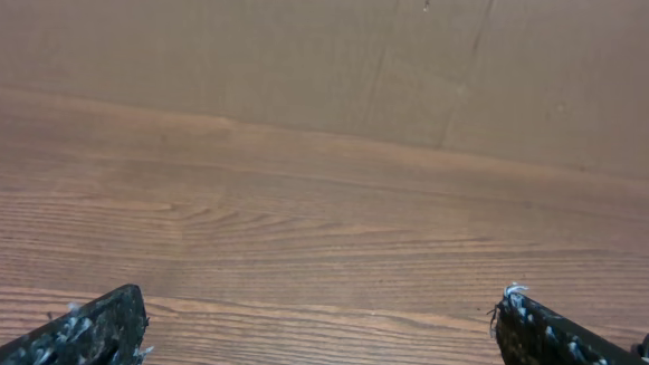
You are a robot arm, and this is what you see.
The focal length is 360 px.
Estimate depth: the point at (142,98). roughly 580 millimeters
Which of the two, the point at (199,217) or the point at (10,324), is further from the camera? the point at (199,217)
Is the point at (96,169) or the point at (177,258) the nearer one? the point at (177,258)
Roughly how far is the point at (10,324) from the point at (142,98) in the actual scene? roughly 413 millimeters
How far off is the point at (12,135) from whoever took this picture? roughly 450 millimeters
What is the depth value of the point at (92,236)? roughly 329 millimeters
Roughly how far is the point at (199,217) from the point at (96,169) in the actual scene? roughly 149 millimeters
